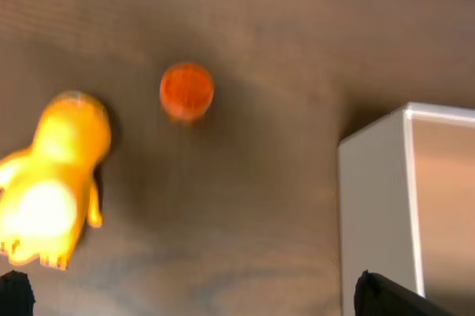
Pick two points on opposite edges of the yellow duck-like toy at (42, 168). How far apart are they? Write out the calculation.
Real size ~ 12.2 cm
Opposite edges: (33, 259), (49, 103)
Size in the image = sqrt((49 - 33)**2 + (259 - 103)**2) = 157 px
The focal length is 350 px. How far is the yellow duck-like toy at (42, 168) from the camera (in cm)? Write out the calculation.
Depth = focal length * real size / size in the image = 350 * 12.2 / 157 = 27.2 cm
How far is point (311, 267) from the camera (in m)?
0.330
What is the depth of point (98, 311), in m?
0.296
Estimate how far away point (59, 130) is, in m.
0.266
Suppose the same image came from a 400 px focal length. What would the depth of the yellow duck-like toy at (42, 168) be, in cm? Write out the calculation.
Depth = focal length * real size / size in the image = 400 * 12.2 / 157 = 31.1 cm
